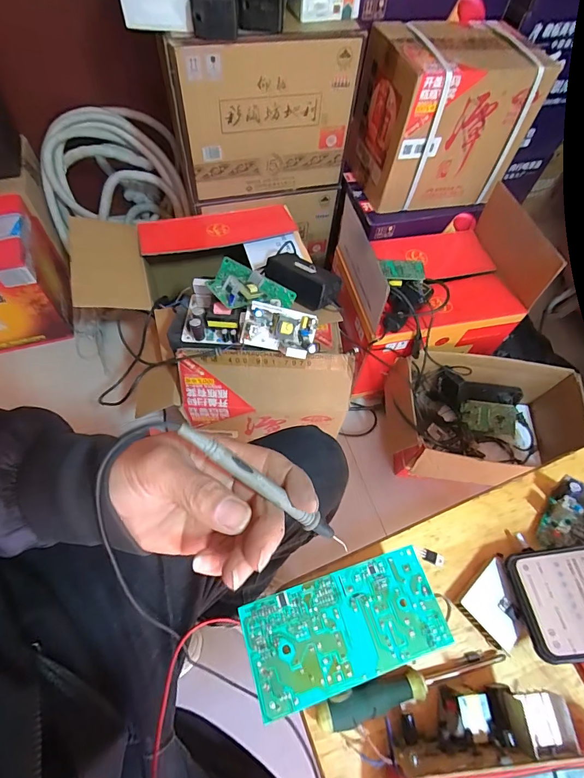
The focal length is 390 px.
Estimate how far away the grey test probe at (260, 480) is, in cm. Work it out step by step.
Opposite edges: (180, 425), (346, 546)
Actual size across the line of sight ≈ 12.5 cm
Apparent size = sqrt((346 - 180)^2 + (546 - 425)^2) = 205 px
Depth = focal length * actual size / apparent size = 390 * 12.5 / 205 = 23.8 cm
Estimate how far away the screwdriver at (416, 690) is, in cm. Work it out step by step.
Opposite edges: (318, 724), (495, 650)
Actual size across the line of sight ≈ 14.6 cm
Apparent size = sqrt((495 - 318)^2 + (724 - 650)^2) = 192 px
Depth = focal length * actual size / apparent size = 390 * 14.6 / 192 = 29.7 cm
